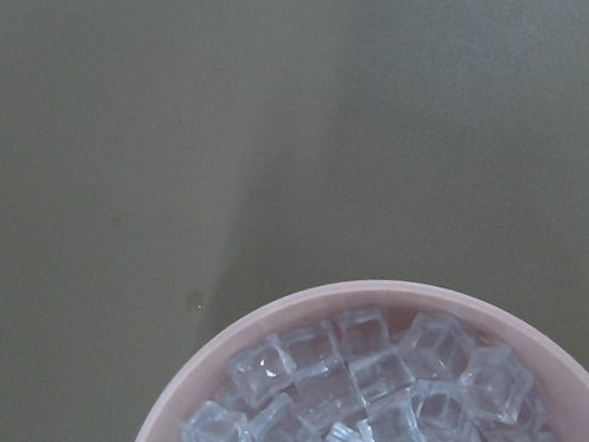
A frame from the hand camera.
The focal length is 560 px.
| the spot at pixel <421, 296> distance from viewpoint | 215 millimeters |
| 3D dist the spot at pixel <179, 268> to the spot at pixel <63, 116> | 115 millimeters |
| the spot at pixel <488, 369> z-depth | 238 millimeters |
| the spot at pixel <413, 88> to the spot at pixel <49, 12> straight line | 224 millimeters |
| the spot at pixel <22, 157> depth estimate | 342 millimeters |
